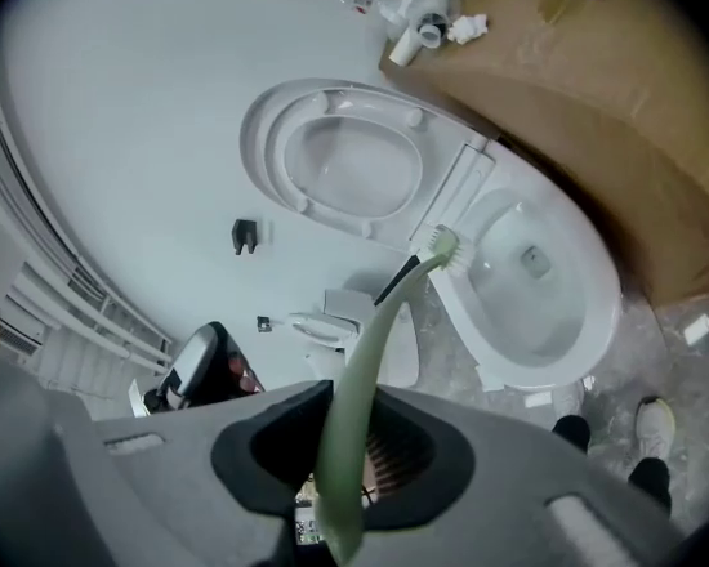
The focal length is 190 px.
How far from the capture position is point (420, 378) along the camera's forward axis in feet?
3.709

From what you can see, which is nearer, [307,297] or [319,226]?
[319,226]

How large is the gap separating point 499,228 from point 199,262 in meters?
1.512

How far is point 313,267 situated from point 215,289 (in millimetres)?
810

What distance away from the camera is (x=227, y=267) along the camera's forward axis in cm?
111.8

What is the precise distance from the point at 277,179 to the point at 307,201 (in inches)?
3.73

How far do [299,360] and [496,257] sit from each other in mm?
2531

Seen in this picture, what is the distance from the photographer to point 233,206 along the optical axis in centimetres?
79.5

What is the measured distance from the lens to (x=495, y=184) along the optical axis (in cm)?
35.0

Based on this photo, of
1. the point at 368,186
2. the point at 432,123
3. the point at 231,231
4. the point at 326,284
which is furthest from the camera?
the point at 326,284

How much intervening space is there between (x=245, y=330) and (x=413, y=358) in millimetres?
1768

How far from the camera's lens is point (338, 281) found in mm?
1398

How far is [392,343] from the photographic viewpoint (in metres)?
1.183

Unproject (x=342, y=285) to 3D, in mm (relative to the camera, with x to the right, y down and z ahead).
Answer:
(-90, 14, 1440)

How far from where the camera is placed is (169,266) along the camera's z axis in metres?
1.012

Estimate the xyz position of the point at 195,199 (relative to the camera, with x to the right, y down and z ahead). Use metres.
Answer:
(-0.739, -0.403, 0.711)

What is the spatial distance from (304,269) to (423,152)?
39.35 inches

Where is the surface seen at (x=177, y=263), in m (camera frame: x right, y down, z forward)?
(-1.173, -0.140, 1.009)

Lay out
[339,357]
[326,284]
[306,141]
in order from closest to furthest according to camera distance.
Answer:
[306,141] → [326,284] → [339,357]

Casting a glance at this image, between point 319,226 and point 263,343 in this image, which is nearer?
point 319,226

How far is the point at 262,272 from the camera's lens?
47.63 inches

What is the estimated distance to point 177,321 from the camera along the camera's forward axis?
5.452 feet

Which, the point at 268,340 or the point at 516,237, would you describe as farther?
the point at 268,340
